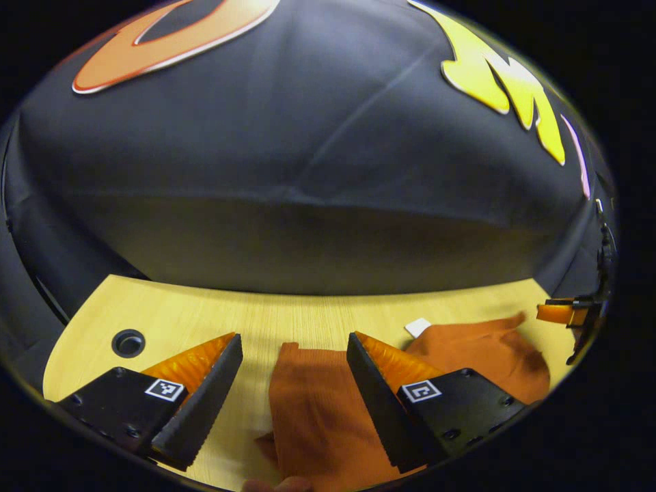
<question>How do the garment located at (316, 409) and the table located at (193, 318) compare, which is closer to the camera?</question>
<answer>the garment</answer>
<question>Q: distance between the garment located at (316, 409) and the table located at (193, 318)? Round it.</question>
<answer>roughly 0.22 meters</answer>
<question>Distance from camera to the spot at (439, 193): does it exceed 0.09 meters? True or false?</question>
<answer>true</answer>
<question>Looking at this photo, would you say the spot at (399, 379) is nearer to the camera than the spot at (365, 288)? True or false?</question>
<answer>true</answer>
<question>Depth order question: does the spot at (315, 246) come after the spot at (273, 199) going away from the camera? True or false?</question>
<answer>true</answer>
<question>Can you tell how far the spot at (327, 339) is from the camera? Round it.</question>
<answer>roughly 0.27 meters</answer>
